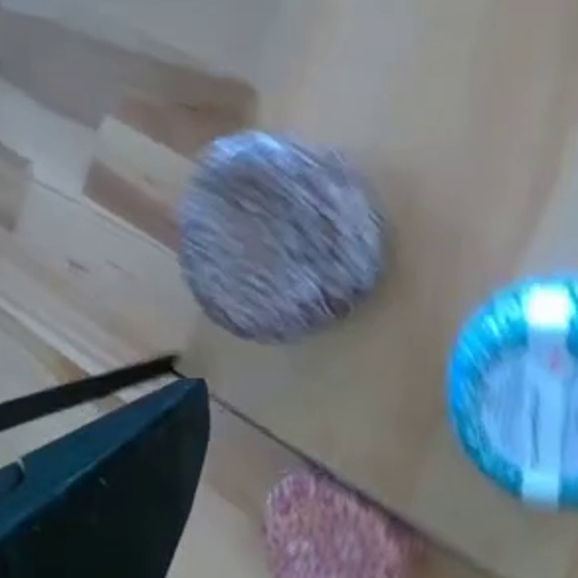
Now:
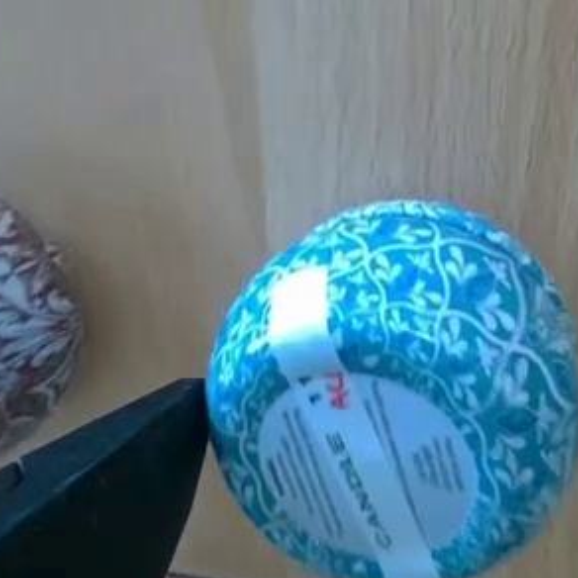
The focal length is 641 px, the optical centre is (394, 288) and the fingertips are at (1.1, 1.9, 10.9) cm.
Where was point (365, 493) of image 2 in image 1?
[537, 427]
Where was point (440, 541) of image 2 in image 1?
[569, 473]
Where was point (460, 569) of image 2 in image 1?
[572, 497]
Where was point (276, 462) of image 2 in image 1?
[495, 390]
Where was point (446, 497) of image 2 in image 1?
out of view
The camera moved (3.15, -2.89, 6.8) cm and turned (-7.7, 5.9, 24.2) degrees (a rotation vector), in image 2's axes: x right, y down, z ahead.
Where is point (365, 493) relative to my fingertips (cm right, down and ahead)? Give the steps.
Match in image 1: (537, 427)
Lens distortion: small
Without the rotation = (537, 427) rotated by (7.7, -5.9, -24.2) degrees = (494, 285)
Disparity in y = 285 − 493 = -208 px
Pixels from centre = 285 − 288 = -3 px
Depth = (focal length × move down − pixels from centre × move ahead) ÷ disparity = (641 × (-2.89) − (-3) × 6.8) ÷ (-208) = (-1852.49 − (-20.4)) ÷ (-208) = -1832.09 ÷ (-208) = 8.8 cm
Right of the camera = (x − centre x) × depth ÷ focal length = (365 − 394) × 8.8 ÷ 641 = -0.4 cm
Down from the camera = (y − centre y) × depth ÷ focal length = (493 − 288) × 8.8 ÷ 641 = 2.8 cm
From the fingertips = (right, down, depth) − fingertips = (-0.4, 2.8, 8.8) − (1.1, 1.9, 10.9) = (-1.5, 0.9, -2.1) cm
Between the fingers? yes
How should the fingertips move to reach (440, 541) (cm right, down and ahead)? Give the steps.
Match in image 1: (569, 473)
Lens distortion: small
Without the rotation = (569, 473) rotated by (7.7, -5.9, -24.2) degrees = (538, 312)
Disparity in y = 312 − 541 = -229 px
Pixels from centre = 312 − 288 = 24 px
Depth = (focal length × move down − pixels from centre × move ahead) ÷ disparity = (641 × (-2.89) − 24 × 6.8) ÷ (-229) = (-1852.49 − 163.2) ÷ (-229) = -2015.69 ÷ (-229) = 8.8 cm
Right of the camera = (x − centre x) × depth ÷ focal length = (440 − 394) × 8.8 ÷ 641 = 0.6 cm
Down from the camera = (y − centre y) × depth ÷ focal length = (541 − 288) × 8.8 ÷ 641 = 3.5 cm
From the fingertips = (right, down, depth) − fingertips = (0.6, 3.5, 8.8) − (1.1, 1.9, 10.9) = (-0.5, 1.6, -2.1) cm
Between the fingers? maybe
